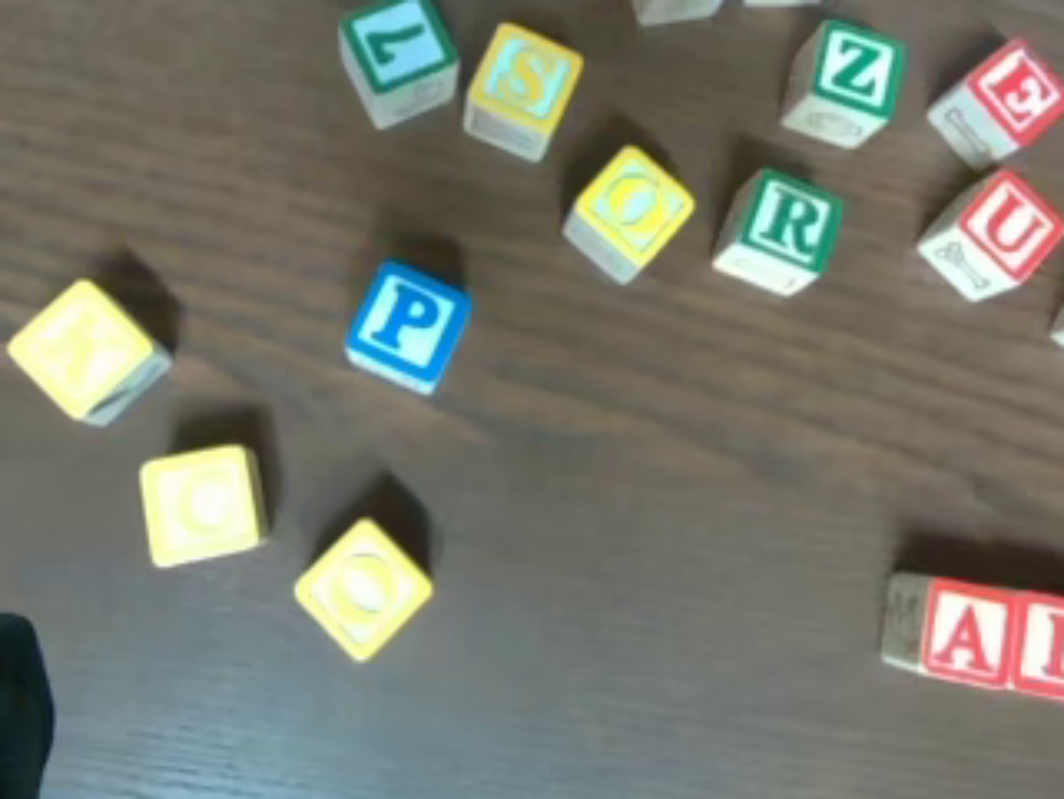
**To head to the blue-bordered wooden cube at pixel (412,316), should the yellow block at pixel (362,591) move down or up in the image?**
up

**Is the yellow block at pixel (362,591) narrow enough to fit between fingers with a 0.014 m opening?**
no

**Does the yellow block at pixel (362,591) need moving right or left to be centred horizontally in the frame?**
right

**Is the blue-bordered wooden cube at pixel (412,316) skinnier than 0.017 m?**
no

